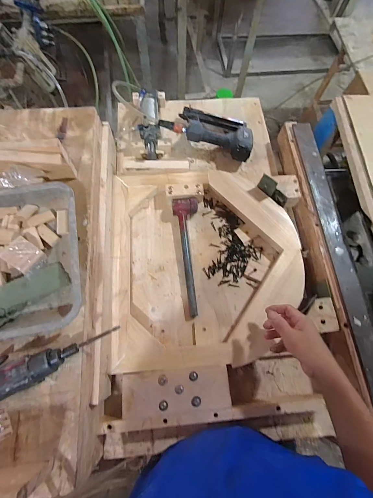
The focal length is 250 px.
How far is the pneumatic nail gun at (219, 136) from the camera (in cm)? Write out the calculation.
Opposite edges: (178, 115), (253, 147)
Real size across the view ≈ 25.1 cm
Size in the image = √((253 − 178)² + (147 − 115)²) = 82 px
Distance from the camera = focal length × real size ÷ size in the image = 250 × 25.1 ÷ 82 = 76.5 cm
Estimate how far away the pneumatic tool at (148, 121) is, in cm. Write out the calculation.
Opposite edges: (146, 90), (150, 160)
Real size across the view ≈ 21.7 cm
Size in the image = √((150 − 146)² + (160 − 90)²) = 70 px
Distance from the camera = focal length × real size ÷ size in the image = 250 × 21.7 ÷ 70 = 77.5 cm
